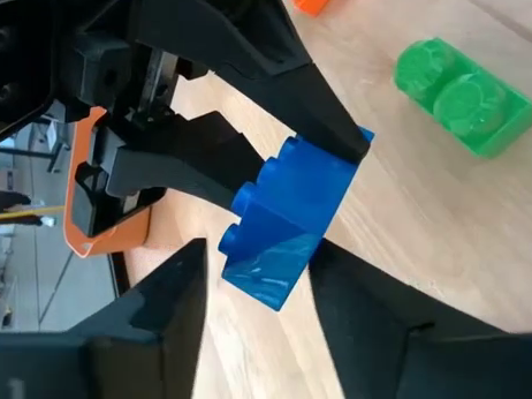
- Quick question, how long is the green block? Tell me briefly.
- Lengthwise, the green block comes in at around 2.6 in.
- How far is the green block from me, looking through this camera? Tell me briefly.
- From the lens, the green block is about 6.2 in away.
